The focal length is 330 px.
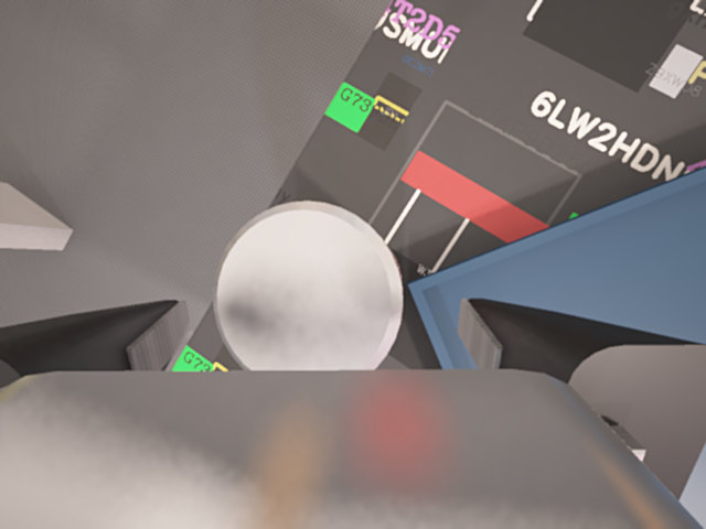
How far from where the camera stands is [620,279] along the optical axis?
20.1 cm

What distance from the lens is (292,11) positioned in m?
1.17

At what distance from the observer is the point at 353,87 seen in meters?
0.23

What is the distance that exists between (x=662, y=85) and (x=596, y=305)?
0.462ft

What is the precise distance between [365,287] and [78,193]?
163.6cm

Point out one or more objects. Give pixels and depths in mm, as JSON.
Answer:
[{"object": "can", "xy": [308, 291], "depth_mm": 119}]

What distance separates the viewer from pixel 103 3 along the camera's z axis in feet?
4.19

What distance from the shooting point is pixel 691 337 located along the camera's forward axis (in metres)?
0.20

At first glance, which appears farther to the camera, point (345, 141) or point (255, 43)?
point (255, 43)

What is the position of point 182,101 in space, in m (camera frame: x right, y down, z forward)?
(-0.642, -0.613, 1.231)

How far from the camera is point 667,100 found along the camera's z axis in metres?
0.20

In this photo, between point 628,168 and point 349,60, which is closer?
point 628,168

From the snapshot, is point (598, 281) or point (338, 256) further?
point (598, 281)

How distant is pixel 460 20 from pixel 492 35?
0.02m

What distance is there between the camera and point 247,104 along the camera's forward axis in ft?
3.92

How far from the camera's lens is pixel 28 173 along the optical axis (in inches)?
52.41

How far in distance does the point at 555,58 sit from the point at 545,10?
3.2cm

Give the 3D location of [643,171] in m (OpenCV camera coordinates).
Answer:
(0.179, -0.058, 0.202)
